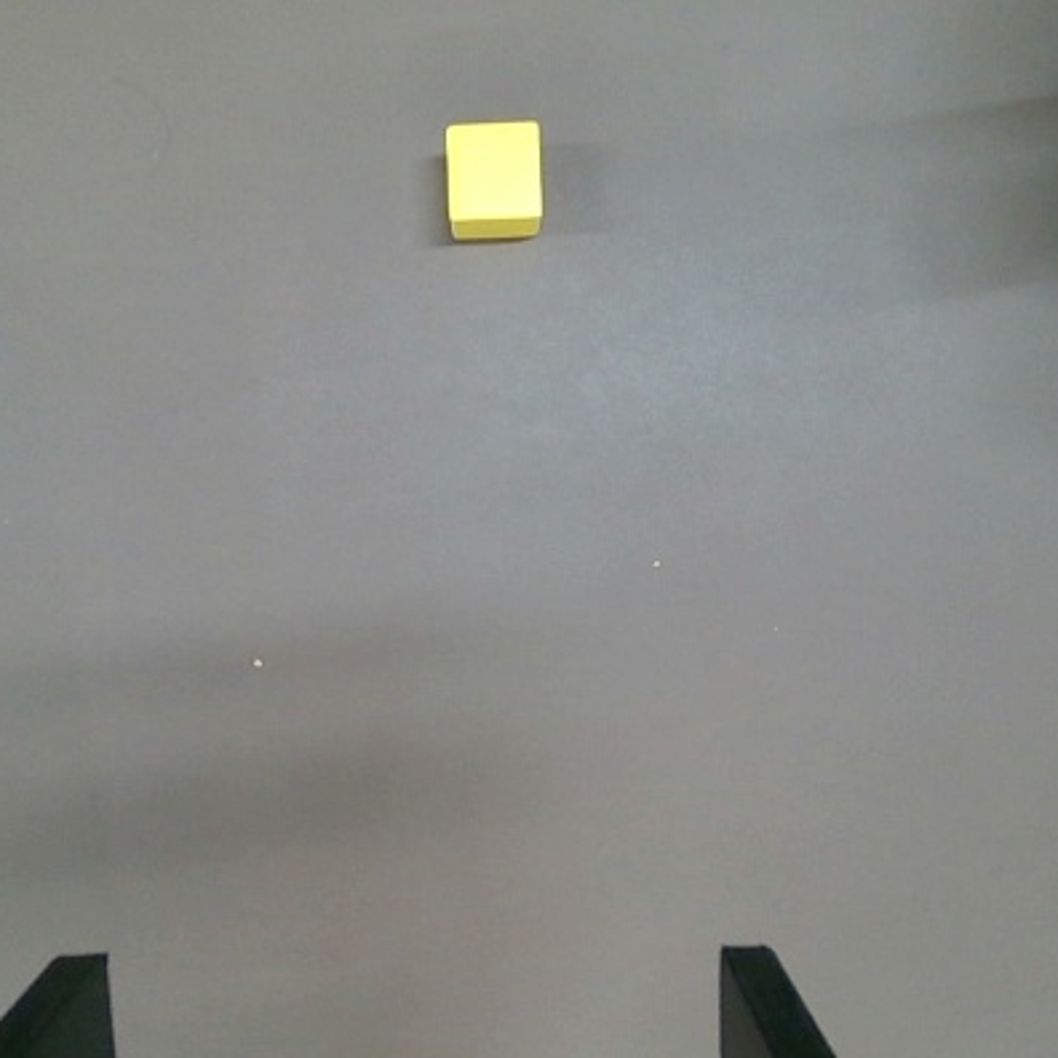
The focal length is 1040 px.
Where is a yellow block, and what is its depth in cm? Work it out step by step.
Position in the image: (492, 158)
Endpoints: (494, 124), (494, 239)
Apparent size = 239 - 124 = 115 px
True size ~ 5.8 cm
Distance from the camera = focal length * true size / apparent size = 1040 * 5.8 / 115 = 52.5 cm
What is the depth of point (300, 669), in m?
0.625
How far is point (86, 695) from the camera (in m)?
0.628
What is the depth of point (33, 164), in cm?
59.0
